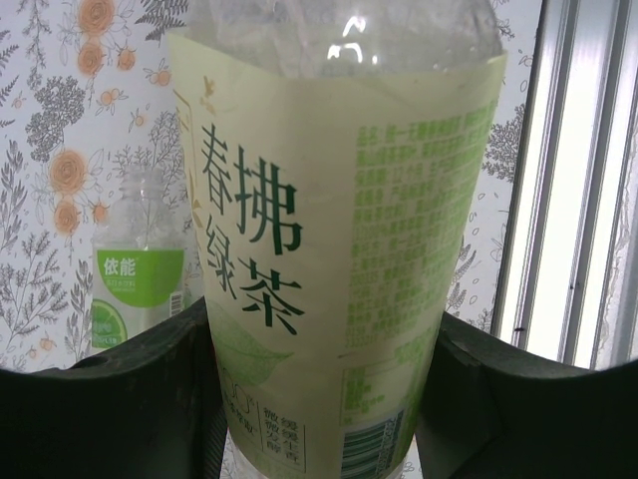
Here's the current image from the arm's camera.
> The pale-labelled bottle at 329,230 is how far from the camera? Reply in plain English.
Judging by eye, the pale-labelled bottle at 329,230 is 6.3 cm from the camera.
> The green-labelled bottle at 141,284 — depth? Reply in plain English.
From the lens, the green-labelled bottle at 141,284 is about 27.7 cm away.
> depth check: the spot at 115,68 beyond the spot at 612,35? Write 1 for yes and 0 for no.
1
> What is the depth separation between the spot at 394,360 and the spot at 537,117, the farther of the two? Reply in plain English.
The range offset of the spot at 537,117 beyond the spot at 394,360 is 18.9 cm.
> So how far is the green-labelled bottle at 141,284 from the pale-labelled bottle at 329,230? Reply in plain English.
Measured point to point, the green-labelled bottle at 141,284 and the pale-labelled bottle at 329,230 are 25.1 cm apart.
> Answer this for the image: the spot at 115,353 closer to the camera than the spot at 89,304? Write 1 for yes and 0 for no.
1
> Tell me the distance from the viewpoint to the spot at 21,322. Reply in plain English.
The photo places the spot at 21,322 at a depth of 37.1 cm.
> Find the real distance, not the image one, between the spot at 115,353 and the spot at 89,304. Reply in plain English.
The distance separating the spot at 115,353 and the spot at 89,304 is roughly 32.2 cm.
